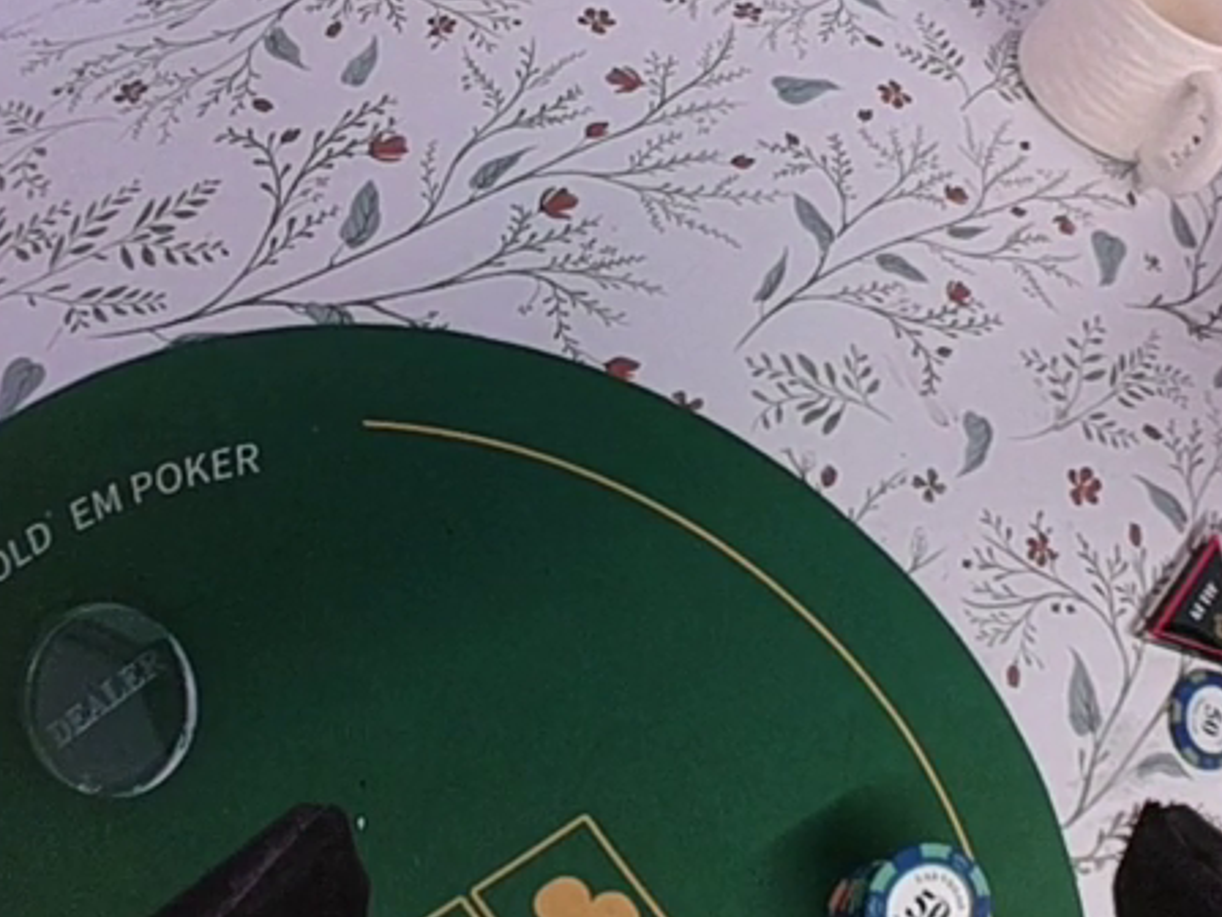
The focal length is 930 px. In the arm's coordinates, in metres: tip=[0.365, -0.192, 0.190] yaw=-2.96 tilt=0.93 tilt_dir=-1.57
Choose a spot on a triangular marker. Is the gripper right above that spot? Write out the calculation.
Triangular marker: at (1201, 615)
Going straight down, the gripper lands at: (601, 843)
Offset right in the picture ≈ 0.227 m
Offset up in the picture ≈ 0.074 m
Picture right, in the arm's axes = (cos(yaw), sin(yaw)) = (cos(-2.96), sin(-2.96)) = (-0.984, -0.181)
Picture up, in the arm's axes = (-sin(yaw), cos(yaw)) = (0.181, -0.984)
Move = offset right × picture right + offset up × picture up = 0.227 × (-0.984, -0.181) + 0.074 × (0.181, -0.984) = (-0.210, -0.114) m
Target = tip + move = (0.365, -0.192) + (-0.210, -0.114) = (0.155, -0.306) m
Distance to move = √((-0.210)² + (-0.114)²) = 0.239 m
Lined up (within 0.02 m)? 0.239 ≥ 0.02, so no
